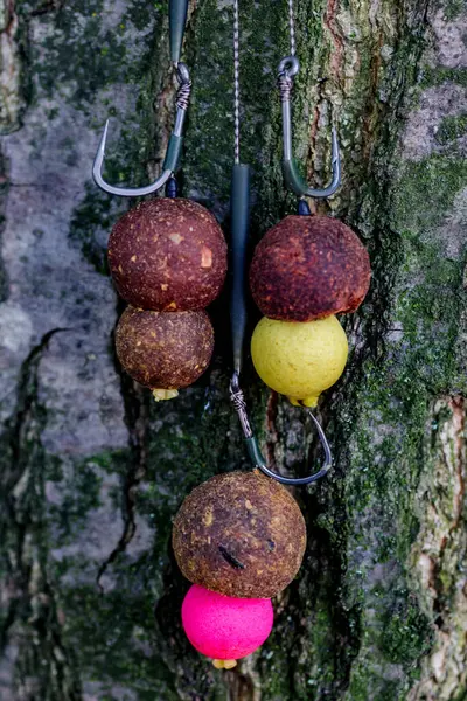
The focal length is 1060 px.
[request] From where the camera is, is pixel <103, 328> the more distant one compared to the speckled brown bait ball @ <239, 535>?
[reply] Yes
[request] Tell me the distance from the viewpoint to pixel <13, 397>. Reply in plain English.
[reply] I'd estimate 18.7 cm.
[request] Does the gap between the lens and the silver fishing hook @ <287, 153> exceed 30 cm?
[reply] No
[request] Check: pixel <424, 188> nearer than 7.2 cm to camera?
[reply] No
